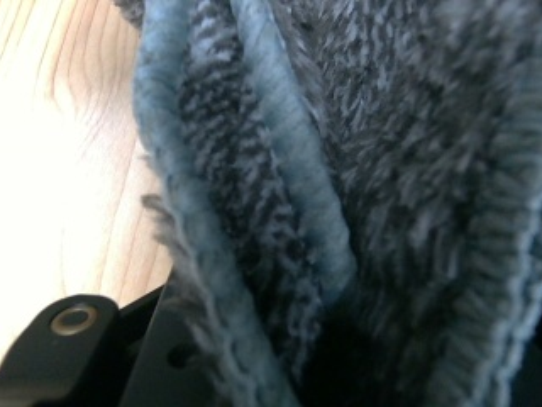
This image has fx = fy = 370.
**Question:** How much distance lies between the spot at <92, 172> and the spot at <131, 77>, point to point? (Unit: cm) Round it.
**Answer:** Best guess: 5 centimetres.

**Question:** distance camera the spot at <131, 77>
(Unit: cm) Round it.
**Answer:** Roughly 16 centimetres.

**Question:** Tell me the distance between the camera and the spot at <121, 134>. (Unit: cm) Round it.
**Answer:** Around 16 centimetres.

